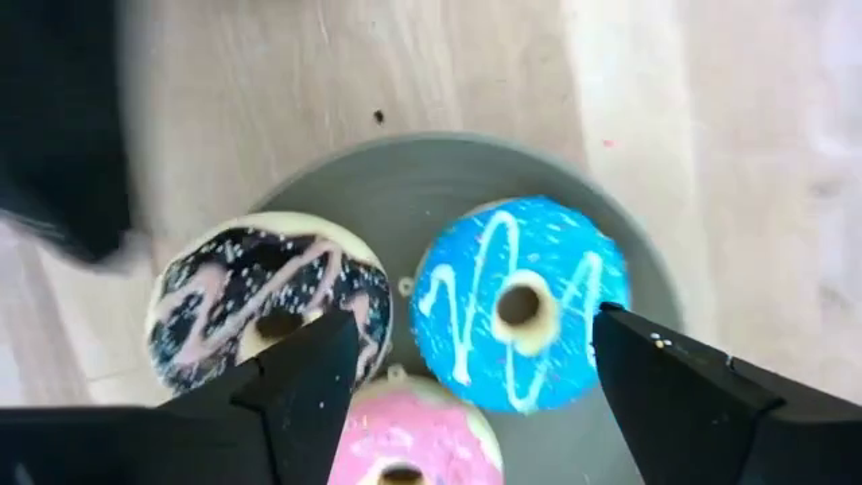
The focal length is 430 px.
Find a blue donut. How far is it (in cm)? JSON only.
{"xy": [525, 243], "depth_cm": 14.3}
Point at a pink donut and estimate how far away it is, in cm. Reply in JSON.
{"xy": [418, 437], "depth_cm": 15.4}
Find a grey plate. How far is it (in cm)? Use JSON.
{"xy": [399, 186], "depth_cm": 16.5}
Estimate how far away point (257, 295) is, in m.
0.128
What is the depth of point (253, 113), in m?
0.166
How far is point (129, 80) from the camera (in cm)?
16.3
